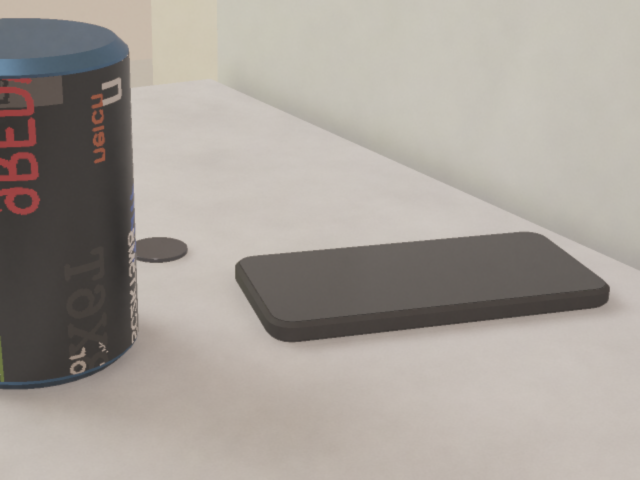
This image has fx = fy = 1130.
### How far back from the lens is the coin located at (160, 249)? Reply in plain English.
Around 19.0 in.

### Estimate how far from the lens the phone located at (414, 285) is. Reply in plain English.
Estimated at 17.3 in.

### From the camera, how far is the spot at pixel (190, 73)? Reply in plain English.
Its depth is about 75.7 in.

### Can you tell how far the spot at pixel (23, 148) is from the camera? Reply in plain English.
That's 13.3 in.

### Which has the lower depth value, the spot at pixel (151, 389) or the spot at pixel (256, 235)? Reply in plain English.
the spot at pixel (151, 389)

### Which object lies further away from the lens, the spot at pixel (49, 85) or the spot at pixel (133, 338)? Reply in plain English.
That would be the spot at pixel (133, 338).

